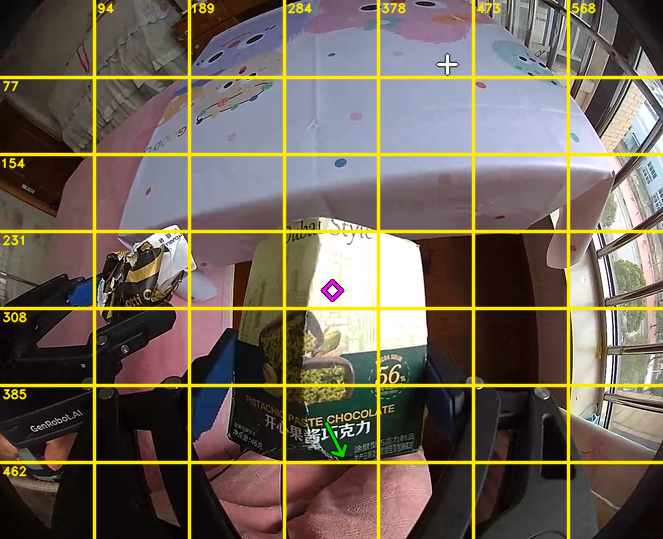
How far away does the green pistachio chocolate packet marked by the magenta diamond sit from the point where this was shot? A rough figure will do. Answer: 9 cm
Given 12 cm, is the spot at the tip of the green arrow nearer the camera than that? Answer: yes
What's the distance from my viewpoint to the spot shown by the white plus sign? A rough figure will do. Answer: 25 cm
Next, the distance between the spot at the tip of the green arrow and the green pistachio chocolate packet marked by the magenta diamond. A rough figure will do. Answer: 6 cm
